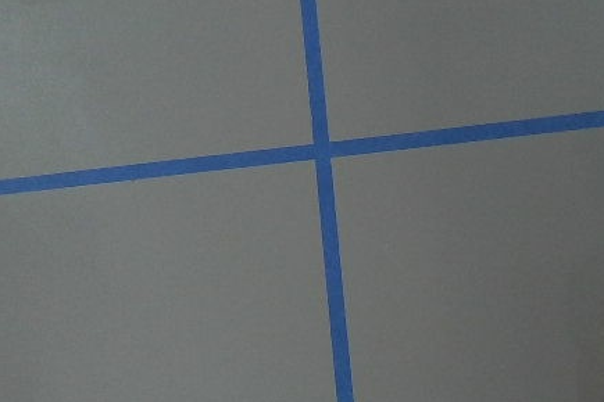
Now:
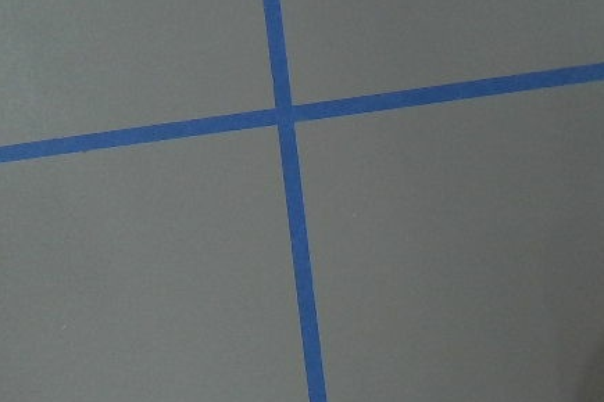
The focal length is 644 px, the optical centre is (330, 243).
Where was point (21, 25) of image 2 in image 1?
[77, 61]
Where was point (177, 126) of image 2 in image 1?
[220, 159]
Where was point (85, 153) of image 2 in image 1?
[133, 181]
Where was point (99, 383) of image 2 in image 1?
[140, 399]
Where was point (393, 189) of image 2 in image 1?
[423, 222]
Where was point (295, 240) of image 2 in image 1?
[329, 268]
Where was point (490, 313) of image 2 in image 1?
[514, 344]
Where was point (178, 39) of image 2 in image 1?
[224, 77]
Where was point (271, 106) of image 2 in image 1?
[309, 142]
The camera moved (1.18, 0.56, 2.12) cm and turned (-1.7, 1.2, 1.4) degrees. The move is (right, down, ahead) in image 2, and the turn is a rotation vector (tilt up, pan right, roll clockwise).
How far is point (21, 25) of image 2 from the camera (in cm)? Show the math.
In image 1: (77, 61)
Lens distortion: small
With the camera's turn undone = (77, 61) rotated by (1.7, -1.2, -1.4) degrees = (54, 45)
Parallax in x = 54 - 21 = 33 px
Pixels from centre = 54 - 330 = -276 px
Depth = (focal length * move right - pixels from centre * move ahead) / parallax = (644 * 1.18 - (-276) * 2.12) / 33 = (759.92 - (-585.12)) / 33 = 1345.04 / 33 = 40.8 cm
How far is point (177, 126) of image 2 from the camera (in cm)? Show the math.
In image 1: (220, 159)
Lens distortion: small
With the camera's turn undone = (220, 159) rotated by (1.7, -1.2, -1.4) degrees = (203, 142)
Parallax in x = 203 - 177 = 26 px
Pixels from centre = 203 - 330 = -127 px
Depth = (focal length * move right - pixels from centre * move ahead) / parallax = (644 * 1.18 - (-127) * 2.12) / 26 = (759.92 - (-269.24)) / 26 = 1029.16 / 26 = 39.6 cm
